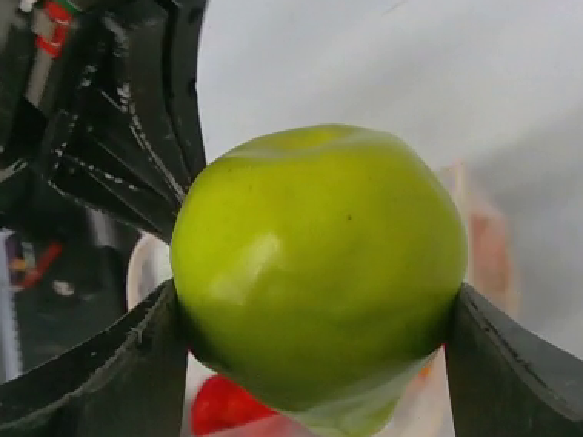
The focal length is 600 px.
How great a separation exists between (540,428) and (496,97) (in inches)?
18.03

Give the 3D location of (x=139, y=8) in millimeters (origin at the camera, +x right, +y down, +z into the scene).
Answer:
(-54, -74, 217)

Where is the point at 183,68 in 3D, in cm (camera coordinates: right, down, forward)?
(-4.4, -6.2, 25.2)

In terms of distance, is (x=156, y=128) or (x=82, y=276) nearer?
(x=156, y=128)

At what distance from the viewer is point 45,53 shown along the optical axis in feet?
0.69

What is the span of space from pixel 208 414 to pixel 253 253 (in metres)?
0.23

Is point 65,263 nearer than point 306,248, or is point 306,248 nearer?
point 306,248

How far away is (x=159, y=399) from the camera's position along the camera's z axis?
111mm

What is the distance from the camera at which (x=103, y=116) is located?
0.25 meters

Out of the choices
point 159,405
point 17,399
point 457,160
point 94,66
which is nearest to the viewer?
point 17,399

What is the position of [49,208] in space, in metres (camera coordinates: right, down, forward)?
(-0.235, -0.010, 0.599)

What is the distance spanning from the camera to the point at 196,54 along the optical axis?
0.26 meters

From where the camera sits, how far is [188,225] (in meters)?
0.13

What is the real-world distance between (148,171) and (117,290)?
342mm

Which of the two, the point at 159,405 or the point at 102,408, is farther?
the point at 159,405

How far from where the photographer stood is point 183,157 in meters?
0.26

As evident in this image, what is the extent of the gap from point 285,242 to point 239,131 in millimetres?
486

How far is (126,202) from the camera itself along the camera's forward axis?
27.8 cm

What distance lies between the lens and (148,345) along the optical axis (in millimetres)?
106

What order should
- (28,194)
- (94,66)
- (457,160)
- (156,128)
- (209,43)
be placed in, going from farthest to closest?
(209,43)
(28,194)
(457,160)
(156,128)
(94,66)

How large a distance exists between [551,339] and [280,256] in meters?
0.35

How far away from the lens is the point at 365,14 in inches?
23.06

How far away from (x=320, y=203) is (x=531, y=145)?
0.40 m
